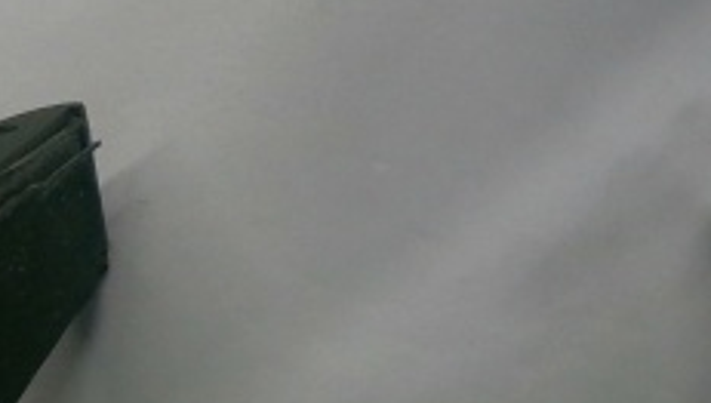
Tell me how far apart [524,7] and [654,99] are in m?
0.03

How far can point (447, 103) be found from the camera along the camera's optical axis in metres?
0.10

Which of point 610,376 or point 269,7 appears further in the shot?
point 269,7

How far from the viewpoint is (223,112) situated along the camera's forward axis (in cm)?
10.4

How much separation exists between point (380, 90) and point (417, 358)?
0.04 m

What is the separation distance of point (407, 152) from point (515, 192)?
0.68 inches

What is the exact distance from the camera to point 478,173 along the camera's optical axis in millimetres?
100

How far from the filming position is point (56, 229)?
0.08 metres

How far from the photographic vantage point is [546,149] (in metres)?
0.10

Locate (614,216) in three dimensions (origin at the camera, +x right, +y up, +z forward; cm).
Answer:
(3.8, -0.2, 9.8)

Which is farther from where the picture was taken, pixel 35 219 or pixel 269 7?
pixel 269 7

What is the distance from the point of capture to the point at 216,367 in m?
0.09

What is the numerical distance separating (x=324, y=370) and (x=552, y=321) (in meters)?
0.03

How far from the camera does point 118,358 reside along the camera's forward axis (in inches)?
3.63

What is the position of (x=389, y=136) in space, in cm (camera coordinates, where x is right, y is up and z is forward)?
(0.5, 1.0, 10.3)

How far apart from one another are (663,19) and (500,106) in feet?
0.11

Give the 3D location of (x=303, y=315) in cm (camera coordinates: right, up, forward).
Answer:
(-0.7, -1.5, 9.4)

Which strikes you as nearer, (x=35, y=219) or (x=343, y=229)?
(x=35, y=219)

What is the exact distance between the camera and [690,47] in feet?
0.35

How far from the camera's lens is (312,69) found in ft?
0.35
